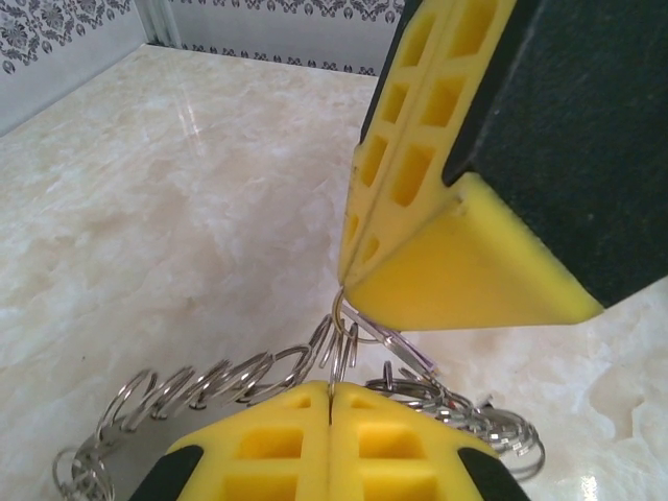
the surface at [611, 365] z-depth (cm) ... 25.9
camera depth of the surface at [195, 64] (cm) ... 57.5
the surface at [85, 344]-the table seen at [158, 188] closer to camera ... surface at [85, 344]
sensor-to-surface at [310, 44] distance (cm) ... 61.0
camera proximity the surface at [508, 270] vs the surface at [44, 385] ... surface at [508, 270]
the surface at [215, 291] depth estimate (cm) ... 31.2
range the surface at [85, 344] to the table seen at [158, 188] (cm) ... 16.9
